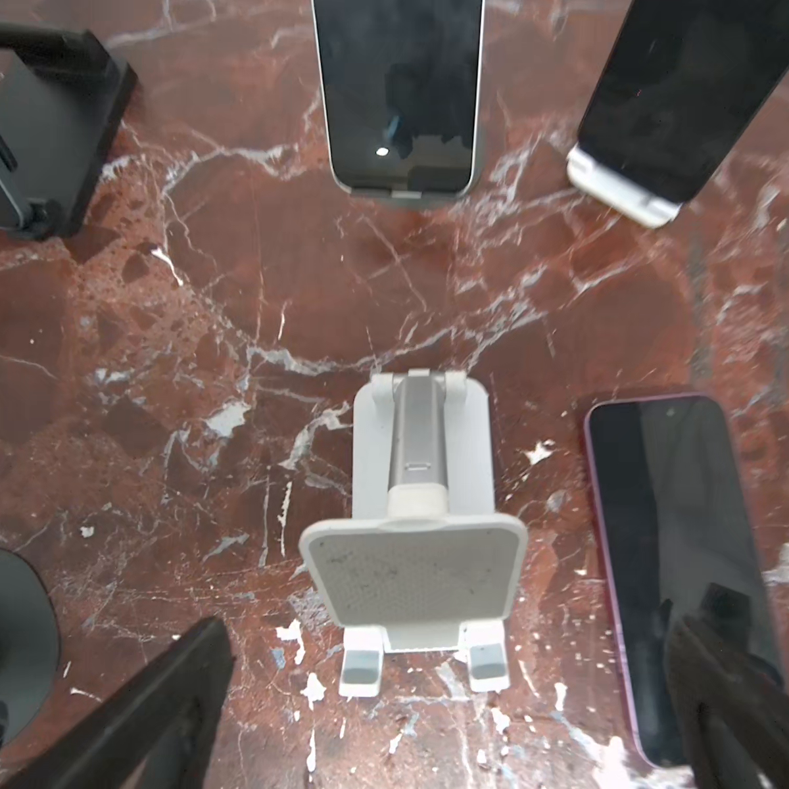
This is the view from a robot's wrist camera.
**Question:** Q: fingertip offset to the black phone at <399, 50> in gripper frame?
**Answer:** Left: 1.8cm, up: 12.5cm, forward: 17.0cm

**Question:** From fingertips to the dark phone at <675, 530>, what's the distance?
**Answer:** 15.5cm

**Question:** Are you pointing at the white phone stand at <412, 568> closely enough that the miss is under 4cm? (Y/N)
**Answer:** Y

**Question:** How far forward is the white phone stand at <412, 568>, measured from the fingertips along where the gripper points?
**Answer:** 3.7cm

